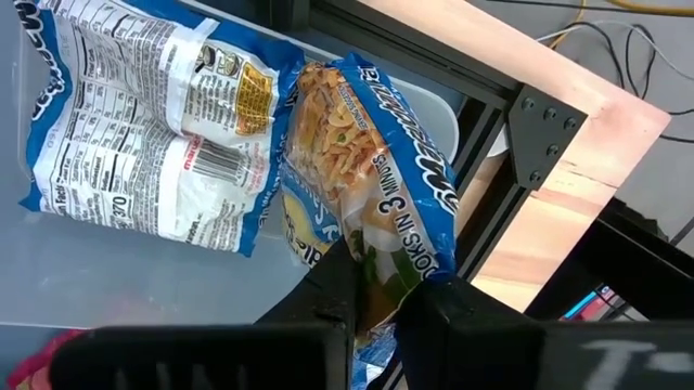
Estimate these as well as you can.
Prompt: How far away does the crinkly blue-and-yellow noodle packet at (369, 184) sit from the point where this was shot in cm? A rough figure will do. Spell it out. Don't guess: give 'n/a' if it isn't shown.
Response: ten centimetres

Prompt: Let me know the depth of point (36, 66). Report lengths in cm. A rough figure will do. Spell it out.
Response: seventeen centimetres

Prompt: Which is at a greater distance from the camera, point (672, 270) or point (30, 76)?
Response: point (672, 270)

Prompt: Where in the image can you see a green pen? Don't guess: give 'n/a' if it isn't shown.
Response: n/a

